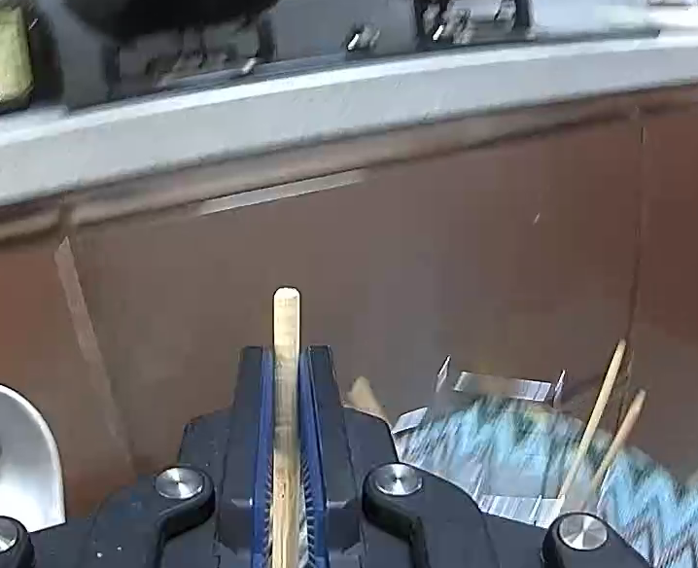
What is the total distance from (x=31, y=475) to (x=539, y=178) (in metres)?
0.489

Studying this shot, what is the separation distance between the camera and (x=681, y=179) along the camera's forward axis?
0.625 meters

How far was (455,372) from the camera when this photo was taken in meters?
0.580

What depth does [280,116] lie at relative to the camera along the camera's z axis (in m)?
0.423

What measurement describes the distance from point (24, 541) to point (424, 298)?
0.481 m

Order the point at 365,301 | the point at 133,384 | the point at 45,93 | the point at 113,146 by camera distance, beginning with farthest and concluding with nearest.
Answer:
the point at 45,93 → the point at 365,301 → the point at 133,384 → the point at 113,146

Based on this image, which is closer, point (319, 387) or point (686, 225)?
point (319, 387)

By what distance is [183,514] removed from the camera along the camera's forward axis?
0.251ft

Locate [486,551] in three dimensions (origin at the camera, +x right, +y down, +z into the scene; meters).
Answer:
(0.018, 0.035, 0.070)

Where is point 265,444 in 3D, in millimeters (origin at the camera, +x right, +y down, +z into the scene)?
(-13, 26, 92)

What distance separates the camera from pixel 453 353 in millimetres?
571

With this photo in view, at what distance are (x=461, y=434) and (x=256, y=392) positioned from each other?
1.621 ft

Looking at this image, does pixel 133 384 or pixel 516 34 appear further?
pixel 516 34

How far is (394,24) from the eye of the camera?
102.0 cm

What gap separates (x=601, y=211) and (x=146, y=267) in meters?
0.449

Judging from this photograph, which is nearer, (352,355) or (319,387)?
(319,387)

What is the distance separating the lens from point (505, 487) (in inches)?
19.21

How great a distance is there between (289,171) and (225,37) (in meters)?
0.351

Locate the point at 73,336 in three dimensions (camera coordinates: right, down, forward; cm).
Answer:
(-21.1, 4.4, 42.9)

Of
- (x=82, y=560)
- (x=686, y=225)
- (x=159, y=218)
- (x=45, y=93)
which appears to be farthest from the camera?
(x=45, y=93)

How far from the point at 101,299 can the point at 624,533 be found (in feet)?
1.481

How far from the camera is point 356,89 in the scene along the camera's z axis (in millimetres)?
437

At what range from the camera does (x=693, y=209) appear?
65.2 cm
